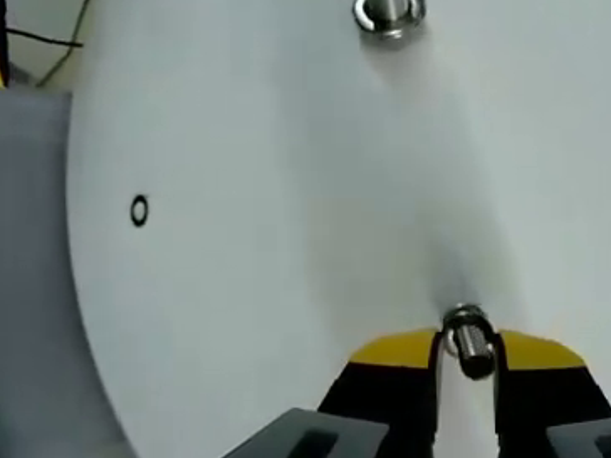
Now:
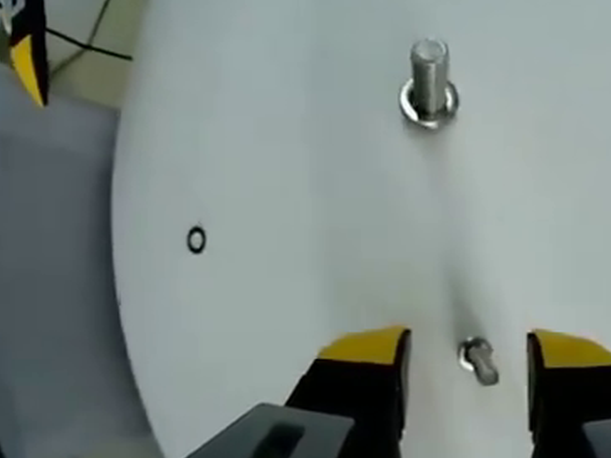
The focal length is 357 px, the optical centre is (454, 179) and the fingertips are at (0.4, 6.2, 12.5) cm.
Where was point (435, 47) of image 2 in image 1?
out of view
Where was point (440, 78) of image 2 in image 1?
out of view
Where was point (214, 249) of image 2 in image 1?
[161, 221]
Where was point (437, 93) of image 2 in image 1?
out of view
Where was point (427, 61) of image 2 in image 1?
out of view
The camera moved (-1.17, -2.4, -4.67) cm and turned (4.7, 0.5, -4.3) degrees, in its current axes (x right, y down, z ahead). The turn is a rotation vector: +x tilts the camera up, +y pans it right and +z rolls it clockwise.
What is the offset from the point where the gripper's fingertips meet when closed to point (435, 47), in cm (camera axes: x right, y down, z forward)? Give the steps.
Match in image 1: out of view, so can't triangulate
Estimated depth: about 16.6 cm
Right of the camera: about -0.9 cm
Down from the camera: about -6.5 cm
Offset = (right, down, depth) - fingertips = (-0.9, -6.5, 16.6) - (0.4, 6.2, 12.5) = (-1.3, -12.7, 4.1) cm
Between the fingers? no
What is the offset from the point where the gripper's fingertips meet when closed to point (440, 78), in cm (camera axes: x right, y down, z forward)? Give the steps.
Match in image 1: out of view, so can't triangulate
Estimated depth: about 17.7 cm
Right of the camera: about -0.7 cm
Down from the camera: about -5.2 cm
Offset = (right, down, depth) - fingertips = (-0.7, -5.2, 17.7) - (0.4, 6.2, 12.5) = (-1.1, -11.4, 5.2) cm
Between the fingers? no
